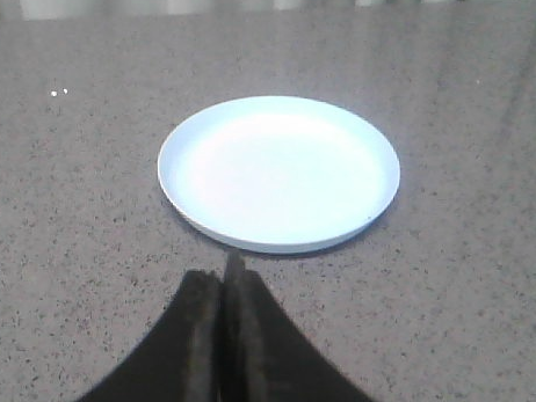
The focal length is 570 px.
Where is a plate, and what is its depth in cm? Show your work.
Location: (272, 175)
Opposite edges: (158, 174), (399, 174)
Size in the image = 399 - 158 = 241 px
True size ~ 18.0 cm
Depth = focal length * true size / size in the image = 570 * 18.0 / 241 = 42.6 cm
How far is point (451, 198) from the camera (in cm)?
42.7
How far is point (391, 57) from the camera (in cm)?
60.4
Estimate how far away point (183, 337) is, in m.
0.089
